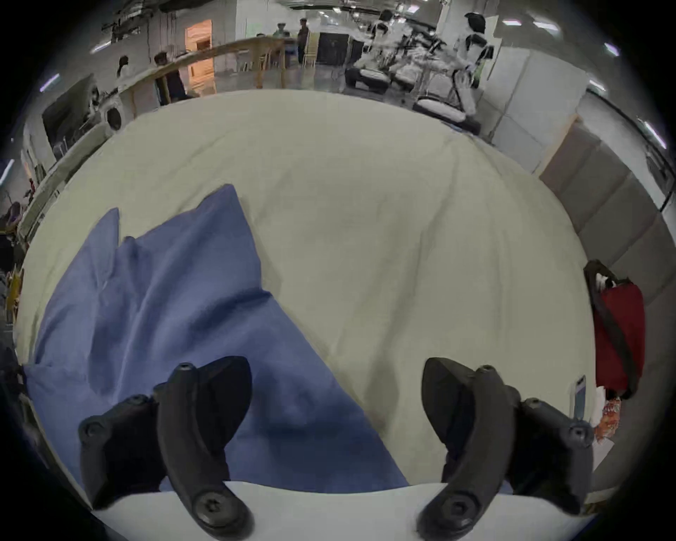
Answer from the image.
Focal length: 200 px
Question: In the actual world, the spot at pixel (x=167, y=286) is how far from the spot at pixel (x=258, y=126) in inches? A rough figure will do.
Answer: 12 inches

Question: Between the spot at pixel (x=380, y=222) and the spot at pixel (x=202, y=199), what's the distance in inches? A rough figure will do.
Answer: 7 inches

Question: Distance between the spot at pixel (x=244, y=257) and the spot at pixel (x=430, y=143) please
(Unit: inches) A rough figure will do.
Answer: 16 inches

